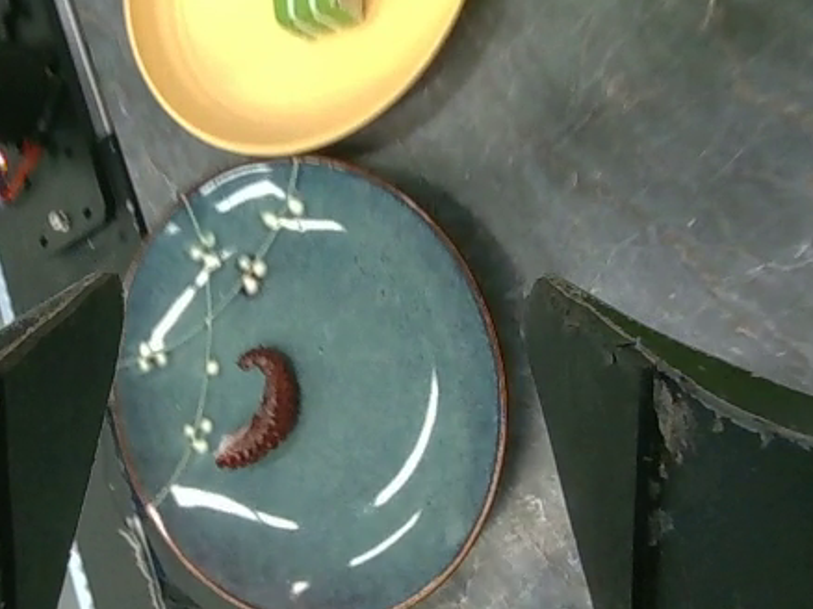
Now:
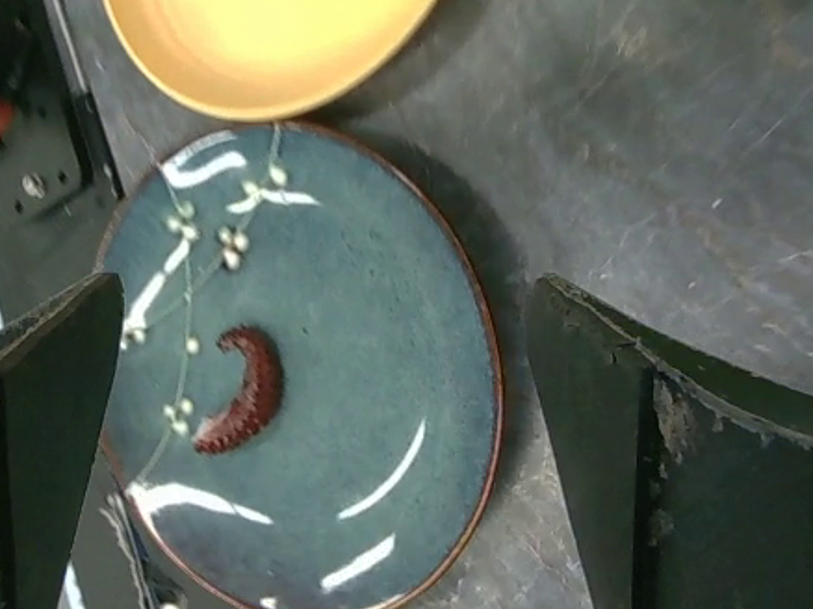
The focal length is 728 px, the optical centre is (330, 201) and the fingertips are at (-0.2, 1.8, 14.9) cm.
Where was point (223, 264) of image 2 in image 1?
[242, 290]
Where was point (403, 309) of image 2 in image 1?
[413, 326]
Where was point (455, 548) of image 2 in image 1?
[464, 547]
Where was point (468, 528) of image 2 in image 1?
[476, 527]
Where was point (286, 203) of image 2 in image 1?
[303, 230]
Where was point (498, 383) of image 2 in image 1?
[502, 390]
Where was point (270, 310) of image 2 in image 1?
[286, 332]
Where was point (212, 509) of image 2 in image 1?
[231, 523]
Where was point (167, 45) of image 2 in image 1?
[190, 89]
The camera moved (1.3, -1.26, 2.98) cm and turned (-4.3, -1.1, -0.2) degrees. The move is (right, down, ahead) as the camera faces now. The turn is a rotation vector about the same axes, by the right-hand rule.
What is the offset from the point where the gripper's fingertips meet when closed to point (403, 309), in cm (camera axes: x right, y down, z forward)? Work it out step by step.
Match in image 1: (413, 326)
Lens distortion: small
Corrected for the turn = (413, 326) rotated by (4.3, 1.1, 0.2) degrees = (426, 271)
Disparity in y = 271 - 309 = -38 px
Pixels from centre = 271 - 201 = 70 px
Depth = (focal length * move down - pixels from centre * move ahead) / disparity = (728 * (-1.26) - 70 * 2.98) / (-38) = (-917.28 - 208.6) / (-38) = -1125.88 / (-38) = 29.6 cm
Right of the camera = (x - centre x) * depth / focal length = (403 - 330) * 29.6 / 728 = 3.0 cm
Down from the camera = (y - centre y) * depth / focal length = (309 - 201) * 29.6 / 728 = 4.4 cm
Offset = (right, down, depth) - fingertips = (3.0, 4.4, 29.6) - (-0.2, 1.8, 14.9) = (3.2, 2.6, 14.7) cm
Would the fingertips close on that exact spot? no
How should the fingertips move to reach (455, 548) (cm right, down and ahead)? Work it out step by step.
Match in image 1: (464, 547)
Lens distortion: small
Corrected for the turn = (464, 547) rotated by (4.3, 1.1, 0.2) degrees = (473, 484)
Disparity in y = 484 - 548 = -64 px
Pixels from centre = 484 - 201 = 283 px
Depth = (focal length * move down - pixels from centre * move ahead) / disparity = (728 * (-1.26) - 283 * 2.98) / (-64) = (-917.28 - 843.34) / (-64) = -1760.62 / (-64) = 27.5 cm
Right of the camera = (x - centre x) * depth / focal length = (455 - 330) * 27.5 / 728 = 4.7 cm
Down from the camera = (y - centre y) * depth / focal length = (548 - 201) * 27.5 / 728 = 13.1 cm
Offset = (right, down, depth) - fingertips = (4.7, 13.1, 27.5) - (-0.2, 1.8, 14.9) = (4.9, 11.3, 12.6) cm
Would the fingertips close on that exact spot? no
